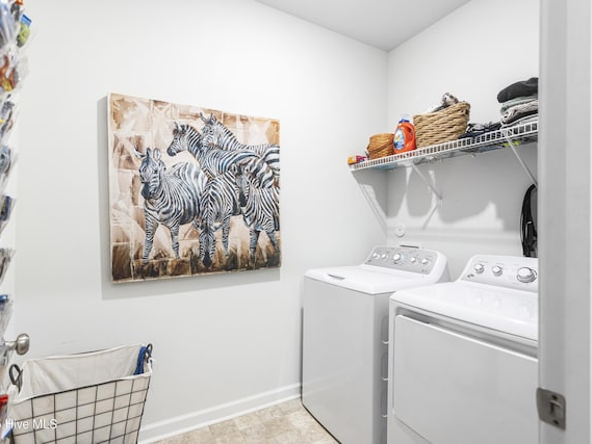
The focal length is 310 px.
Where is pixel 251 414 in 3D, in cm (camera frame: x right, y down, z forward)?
(-28, 121, 199)

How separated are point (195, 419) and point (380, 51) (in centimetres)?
294

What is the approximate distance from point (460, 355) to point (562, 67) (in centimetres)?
104

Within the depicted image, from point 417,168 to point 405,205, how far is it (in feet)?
1.07

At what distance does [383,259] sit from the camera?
2188 mm

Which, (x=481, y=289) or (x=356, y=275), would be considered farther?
(x=356, y=275)

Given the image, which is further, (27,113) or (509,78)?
(509,78)

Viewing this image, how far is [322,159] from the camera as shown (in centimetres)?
230

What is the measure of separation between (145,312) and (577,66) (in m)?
1.90

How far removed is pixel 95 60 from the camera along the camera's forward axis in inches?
62.6

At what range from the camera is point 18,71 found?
63 centimetres

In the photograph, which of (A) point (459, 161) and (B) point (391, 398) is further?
(A) point (459, 161)

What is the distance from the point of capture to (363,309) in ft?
5.22

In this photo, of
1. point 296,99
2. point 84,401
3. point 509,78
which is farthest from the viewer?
point 296,99

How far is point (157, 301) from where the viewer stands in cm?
175

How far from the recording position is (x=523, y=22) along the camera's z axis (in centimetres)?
172

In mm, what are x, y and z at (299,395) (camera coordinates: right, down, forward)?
(23, 1201, 2176)

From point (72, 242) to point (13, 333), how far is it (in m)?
0.46

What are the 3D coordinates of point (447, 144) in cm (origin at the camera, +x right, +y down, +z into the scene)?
(83, -43, 171)

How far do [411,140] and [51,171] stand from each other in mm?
1987

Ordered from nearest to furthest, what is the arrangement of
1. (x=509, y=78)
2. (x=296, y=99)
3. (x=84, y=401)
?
(x=84, y=401) → (x=509, y=78) → (x=296, y=99)

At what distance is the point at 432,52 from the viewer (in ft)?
7.36

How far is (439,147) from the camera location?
1.77 metres
